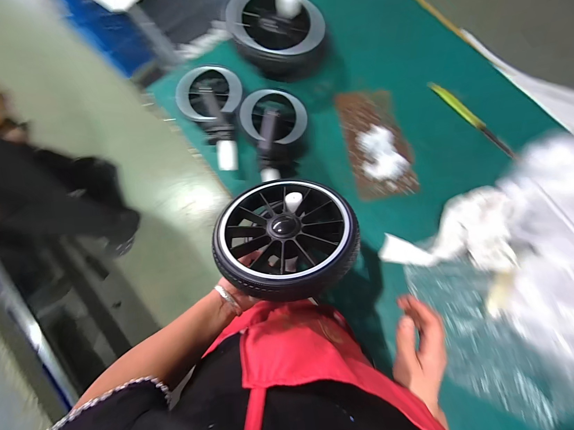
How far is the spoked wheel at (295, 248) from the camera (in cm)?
38.9
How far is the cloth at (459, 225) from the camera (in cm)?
56.7
